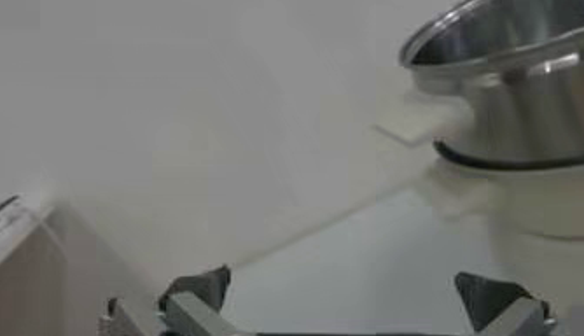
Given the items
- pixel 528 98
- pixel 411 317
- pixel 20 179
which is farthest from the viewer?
pixel 20 179

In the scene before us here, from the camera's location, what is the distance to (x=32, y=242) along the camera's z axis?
75.9cm

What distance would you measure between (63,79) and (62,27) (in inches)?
2.53

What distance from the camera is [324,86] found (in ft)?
2.356

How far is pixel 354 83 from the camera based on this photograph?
0.716 m

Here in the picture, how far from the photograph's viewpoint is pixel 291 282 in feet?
2.262

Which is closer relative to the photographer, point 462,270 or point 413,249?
point 462,270

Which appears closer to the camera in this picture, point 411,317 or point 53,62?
point 411,317

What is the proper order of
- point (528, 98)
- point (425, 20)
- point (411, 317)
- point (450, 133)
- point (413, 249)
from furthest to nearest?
point (425, 20) → point (413, 249) → point (411, 317) → point (450, 133) → point (528, 98)

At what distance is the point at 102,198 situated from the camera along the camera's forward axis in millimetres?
770

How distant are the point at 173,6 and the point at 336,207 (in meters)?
0.327

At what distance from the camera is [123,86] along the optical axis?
0.724 m

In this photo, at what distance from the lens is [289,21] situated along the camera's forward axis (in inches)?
27.33

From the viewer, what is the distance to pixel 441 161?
432mm

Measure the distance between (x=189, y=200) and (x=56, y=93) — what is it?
213 millimetres

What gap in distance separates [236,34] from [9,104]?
0.300m

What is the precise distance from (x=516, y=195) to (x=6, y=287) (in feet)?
2.220

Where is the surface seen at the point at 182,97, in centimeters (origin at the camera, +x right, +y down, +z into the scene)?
(-13.6, -8.9, 72.6)

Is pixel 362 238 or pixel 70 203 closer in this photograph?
pixel 362 238

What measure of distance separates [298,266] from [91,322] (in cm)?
32.1

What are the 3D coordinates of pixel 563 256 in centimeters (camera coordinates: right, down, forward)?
(17.9, 5.8, 37.2)

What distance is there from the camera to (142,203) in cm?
77.2

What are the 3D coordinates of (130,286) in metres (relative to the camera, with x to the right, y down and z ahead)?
(-0.220, 0.160, 0.809)
